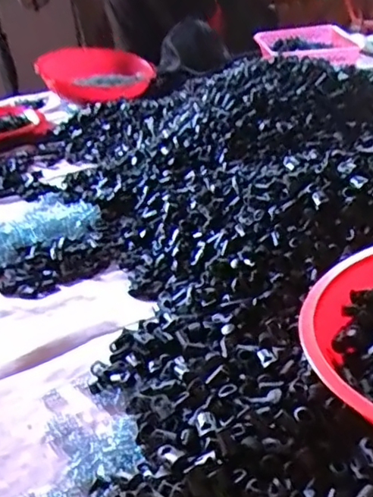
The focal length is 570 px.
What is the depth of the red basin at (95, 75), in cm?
116.0
